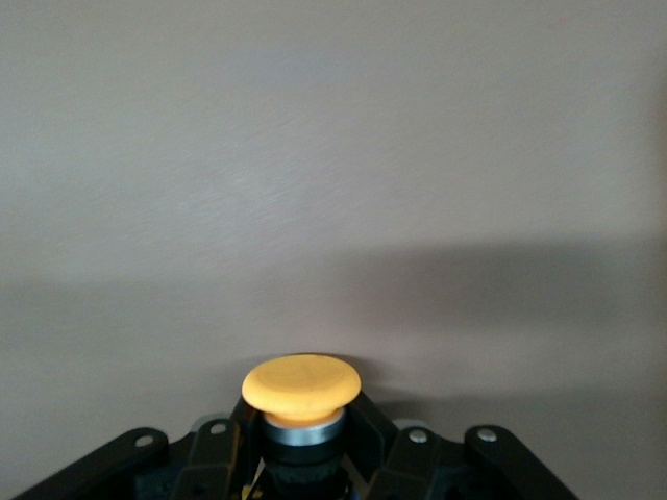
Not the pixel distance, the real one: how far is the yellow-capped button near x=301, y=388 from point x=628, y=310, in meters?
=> ~0.112 m
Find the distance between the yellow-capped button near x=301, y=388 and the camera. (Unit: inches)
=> ~5.1 in
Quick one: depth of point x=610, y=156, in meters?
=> ~0.134 m
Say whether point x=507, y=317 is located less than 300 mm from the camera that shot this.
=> yes
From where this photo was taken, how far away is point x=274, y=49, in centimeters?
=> ~15.1 cm
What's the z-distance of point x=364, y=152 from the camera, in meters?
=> ~0.147 m
